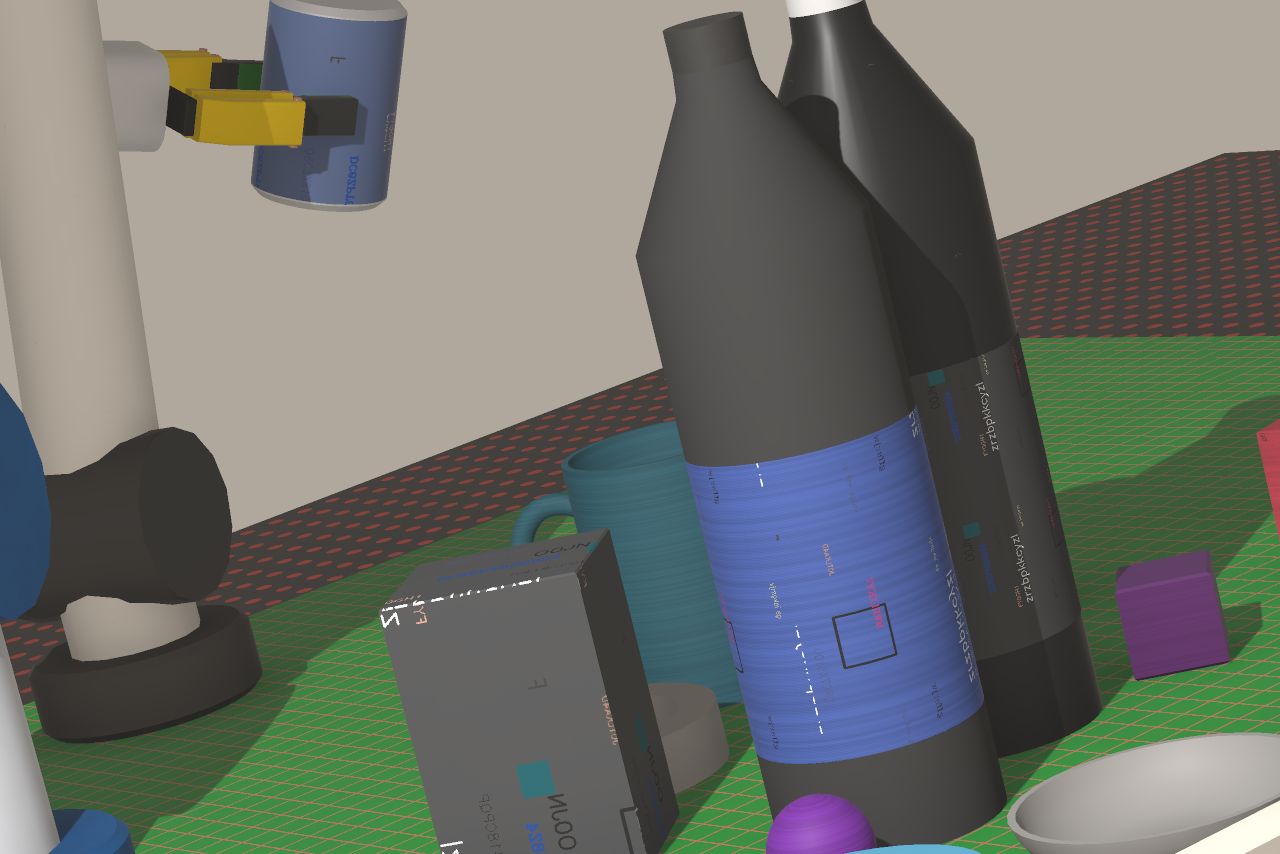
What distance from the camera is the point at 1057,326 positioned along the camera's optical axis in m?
6.845

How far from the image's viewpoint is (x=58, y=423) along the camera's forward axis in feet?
6.895

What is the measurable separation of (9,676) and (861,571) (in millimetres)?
378

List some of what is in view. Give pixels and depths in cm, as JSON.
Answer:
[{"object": "bottle", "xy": [809, 460], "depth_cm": 159.6}, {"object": "box", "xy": [530, 702], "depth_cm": 167.5}]

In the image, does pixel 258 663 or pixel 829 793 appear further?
pixel 258 663

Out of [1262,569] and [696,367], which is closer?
[696,367]

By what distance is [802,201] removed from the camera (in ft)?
5.215

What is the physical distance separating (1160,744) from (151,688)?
65.2 cm

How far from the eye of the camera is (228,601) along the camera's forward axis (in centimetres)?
632.3

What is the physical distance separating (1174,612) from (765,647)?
8.77 inches

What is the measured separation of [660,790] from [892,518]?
17.8cm

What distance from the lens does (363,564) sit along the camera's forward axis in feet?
20.830

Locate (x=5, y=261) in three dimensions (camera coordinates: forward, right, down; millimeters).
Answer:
(2117, -304, -79)

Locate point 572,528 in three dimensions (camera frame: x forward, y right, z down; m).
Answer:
(2.320, -0.035, 0.053)

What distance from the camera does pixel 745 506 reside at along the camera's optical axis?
160.7cm

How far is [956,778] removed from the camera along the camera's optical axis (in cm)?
162.8

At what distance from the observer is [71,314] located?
2.100 m

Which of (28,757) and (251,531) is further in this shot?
(251,531)
